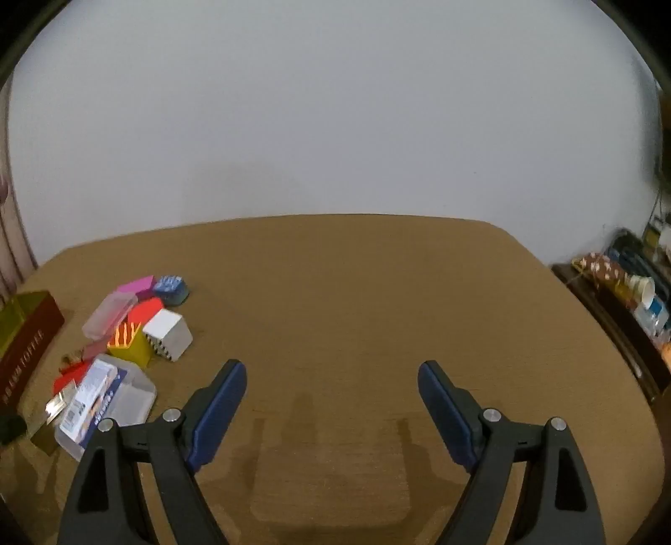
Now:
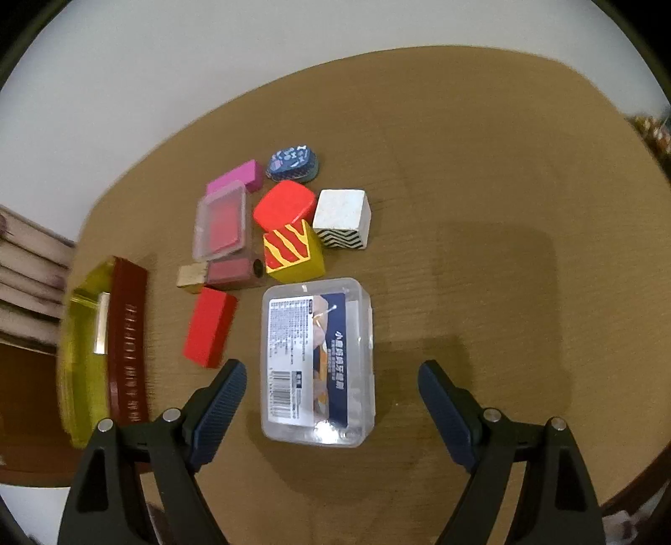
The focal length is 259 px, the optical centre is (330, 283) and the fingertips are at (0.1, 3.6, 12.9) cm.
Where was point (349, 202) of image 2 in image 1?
[168, 321]
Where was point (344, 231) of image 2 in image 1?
[156, 339]
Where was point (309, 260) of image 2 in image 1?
[128, 348]
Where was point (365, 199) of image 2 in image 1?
[183, 323]
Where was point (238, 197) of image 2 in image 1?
[126, 299]
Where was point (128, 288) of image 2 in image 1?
[46, 319]
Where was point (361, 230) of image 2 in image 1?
[169, 344]
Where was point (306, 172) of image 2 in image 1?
[172, 297]
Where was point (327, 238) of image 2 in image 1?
[152, 343]
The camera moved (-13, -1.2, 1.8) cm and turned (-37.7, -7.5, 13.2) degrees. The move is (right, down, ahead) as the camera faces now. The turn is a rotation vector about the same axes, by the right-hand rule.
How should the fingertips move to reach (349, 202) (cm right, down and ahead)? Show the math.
Same point in image 1: (168, 321)
Lens distortion: too large to triangulate
Estimated depth ≈ 17.0 cm
Right of the camera ≈ 1.3 cm
Down from the camera ≈ -5.5 cm
Offset = (right, down, depth) − fingertips = (1.3, -5.5, 17.0) − (0.1, 3.6, 12.9) = (1.2, -9.1, 4.1) cm
Between the fingers? no
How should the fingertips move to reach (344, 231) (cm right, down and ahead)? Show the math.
Same point in image 1: (156, 339)
Lens distortion: too large to triangulate
Estimated depth ≈ 16.9 cm
Right of the camera = (x − centre x) × depth / focal length = (344 − 330) × 16.9 / 259 = 0.9 cm
Down from the camera = (y − centre y) × depth / focal length = (231 − 283) × 16.9 / 259 = -3.4 cm
Offset = (right, down, depth) − fingertips = (0.9, -3.4, 16.9) − (0.1, 3.6, 12.9) = (0.8, -7.0, 4.0) cm
Between the fingers? no
